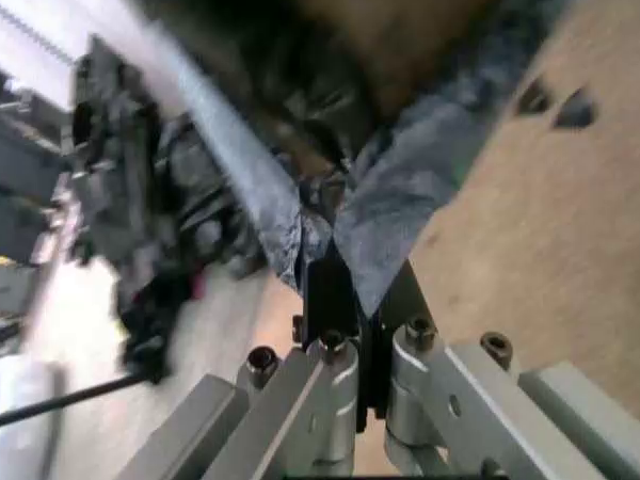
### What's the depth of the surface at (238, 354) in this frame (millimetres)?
Around 742 millimetres.

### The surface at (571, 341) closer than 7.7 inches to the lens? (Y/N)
N.

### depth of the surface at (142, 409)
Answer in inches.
Depth: 36.5 inches.

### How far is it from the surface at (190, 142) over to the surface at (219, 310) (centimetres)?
Close to 31.4 centimetres.

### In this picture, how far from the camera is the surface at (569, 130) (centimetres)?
Depth: 46.2 centimetres.

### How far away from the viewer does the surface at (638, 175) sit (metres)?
Maybe 0.399 metres.

